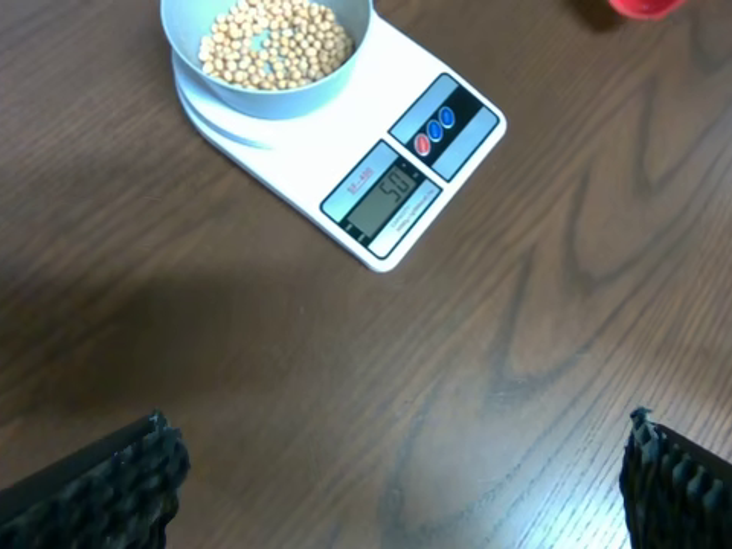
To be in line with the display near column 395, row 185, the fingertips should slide 8 mm to the left.
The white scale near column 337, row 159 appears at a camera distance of 331 mm.
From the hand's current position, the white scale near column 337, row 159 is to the left.
